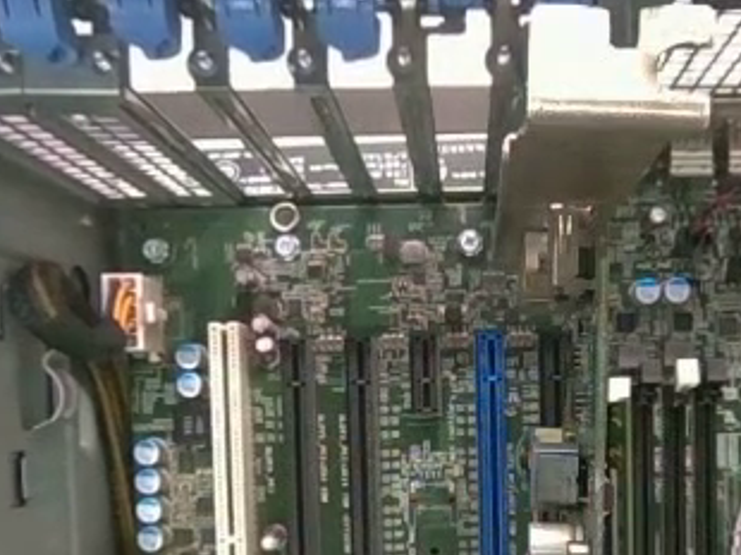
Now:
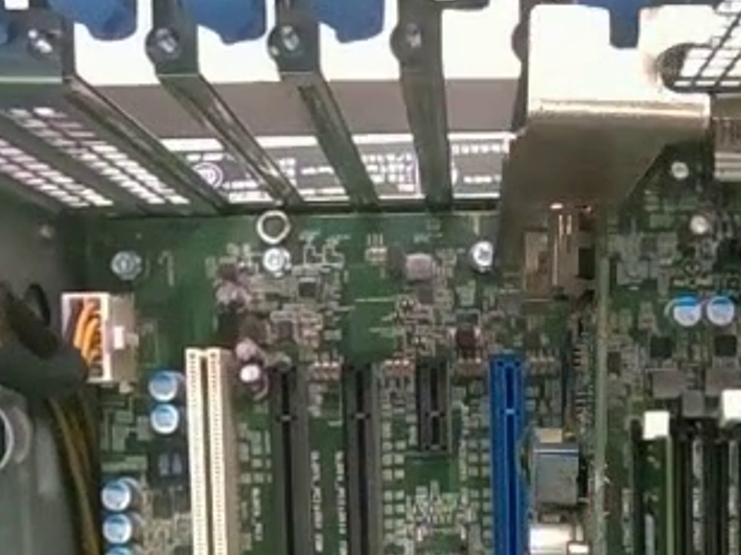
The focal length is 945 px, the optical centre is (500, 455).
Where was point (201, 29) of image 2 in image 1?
[233, 51]
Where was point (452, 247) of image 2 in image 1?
[442, 235]
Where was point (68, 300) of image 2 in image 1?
[107, 279]
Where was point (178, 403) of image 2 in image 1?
[200, 371]
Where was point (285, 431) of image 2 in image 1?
[295, 395]
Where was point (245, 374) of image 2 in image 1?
[259, 345]
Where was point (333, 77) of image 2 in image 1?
[338, 87]
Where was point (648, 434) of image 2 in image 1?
[613, 397]
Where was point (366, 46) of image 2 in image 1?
[366, 65]
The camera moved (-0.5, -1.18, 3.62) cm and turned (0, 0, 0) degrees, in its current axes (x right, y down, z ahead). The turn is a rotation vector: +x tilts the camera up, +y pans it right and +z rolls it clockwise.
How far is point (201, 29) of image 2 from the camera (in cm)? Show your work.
In image 1: (233, 51)
Lens distortion: small
With the camera's turn undone = (233, 51) rotated by (0, 0, 0) degrees = (233, 51)
Shift in x = 233 - 201 = 32 px
Pixels from centre = 233 - 500 = -267 px
Depth = (focal length · move right - pixels from centre · move ahead) / shift = (945 · (-0.5) - (-267) · 3.62) / 32 = (-472.5 - (-966.54)) / 32 = 494.04 / 32 = 15.4 cm
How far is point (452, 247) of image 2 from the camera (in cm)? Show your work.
In image 1: (442, 235)
Lens distortion: small
With the camera's turn undone = (442, 235) rotated by (0, 0, 0) degrees = (442, 235)
Shift in y = 235 - 247 = -12 px
Pixels from centre = 235 - 455 = -220 px
Depth = (focal length · move down - pixels from centre · move ahead) / shift = (945 · (-1.18) - (-220) · 3.62) / (-12) = (-1115.1 - (-796.4)) / (-12) = -318.7 / (-12) = 26.6 cm
